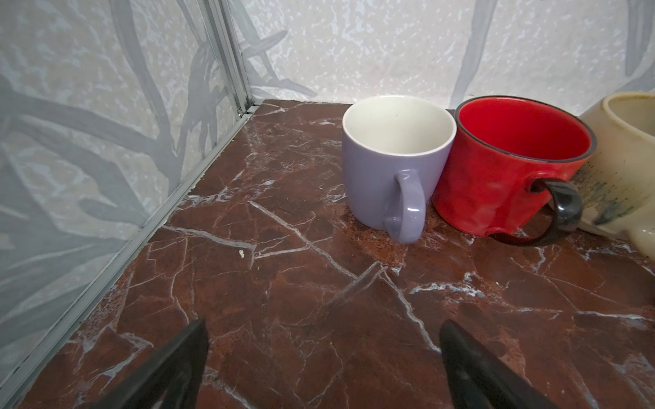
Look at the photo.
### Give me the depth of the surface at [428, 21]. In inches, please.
12.9 in.

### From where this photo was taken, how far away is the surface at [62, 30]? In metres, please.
0.210 m.

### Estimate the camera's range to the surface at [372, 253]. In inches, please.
8.0 in.

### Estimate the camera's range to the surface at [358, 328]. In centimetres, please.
16.6 cm.

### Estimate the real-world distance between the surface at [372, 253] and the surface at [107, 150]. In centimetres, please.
30.5 cm.

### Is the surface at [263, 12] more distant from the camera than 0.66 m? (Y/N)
N.

